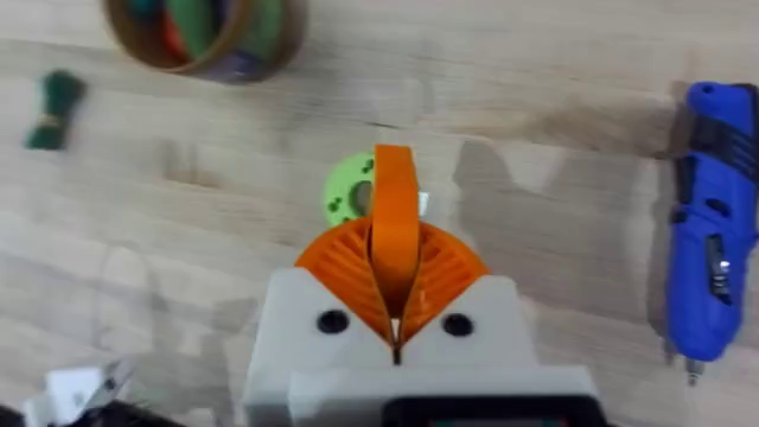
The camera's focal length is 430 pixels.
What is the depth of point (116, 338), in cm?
53.2
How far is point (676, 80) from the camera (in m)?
0.344
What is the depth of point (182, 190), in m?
0.486
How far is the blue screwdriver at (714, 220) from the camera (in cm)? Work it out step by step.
Actual span: about 20.1 cm
Edge pixels: (706, 362), (722, 84)
Apparent span = sqrt((722 - 706)^2 + (362 - 84)^2) = 278 px
Depth = focal length * actual span / apparent span = 430 * 20.1 / 278 = 31.1 cm
